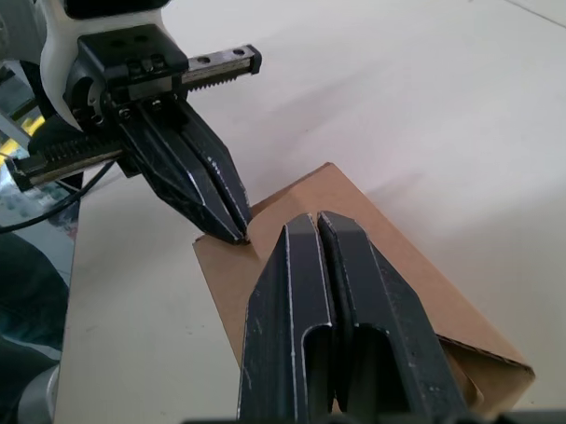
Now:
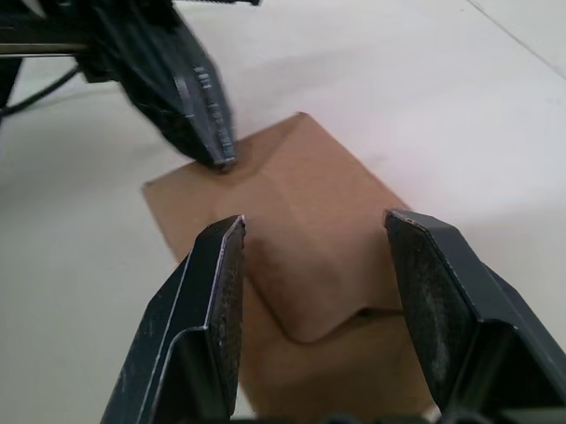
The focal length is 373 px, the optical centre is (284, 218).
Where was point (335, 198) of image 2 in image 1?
hidden
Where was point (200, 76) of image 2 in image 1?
[211, 165]
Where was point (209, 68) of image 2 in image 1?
[217, 155]
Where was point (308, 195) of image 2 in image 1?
hidden
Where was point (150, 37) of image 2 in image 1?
[166, 142]
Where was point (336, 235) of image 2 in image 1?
hidden
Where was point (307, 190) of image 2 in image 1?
hidden
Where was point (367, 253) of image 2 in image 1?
hidden
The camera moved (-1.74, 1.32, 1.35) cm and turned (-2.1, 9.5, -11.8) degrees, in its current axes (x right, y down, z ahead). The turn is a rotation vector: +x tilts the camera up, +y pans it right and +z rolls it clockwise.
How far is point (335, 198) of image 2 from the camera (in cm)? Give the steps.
In image 1: hidden, so can't triangulate
Estimated depth ≈ 11.5 cm
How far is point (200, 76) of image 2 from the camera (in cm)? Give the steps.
In image 1: (211, 165)
Lens distortion: small
Without the rotation = (211, 165) rotated by (2.1, -9.5, 11.8) degrees = (159, 127)
Parallax in y = 127 - 76 = 51 px
Pixels from centre = 127 - 218 = -91 px
Depth = (focal length × move down - pixels from centre × move ahead) / parallax = (373 × 1.32 - (-91) × 1.35) / 51 = (492.36 - (-122.85)) / 51 = 615.21 / 51 = 12.1 cm
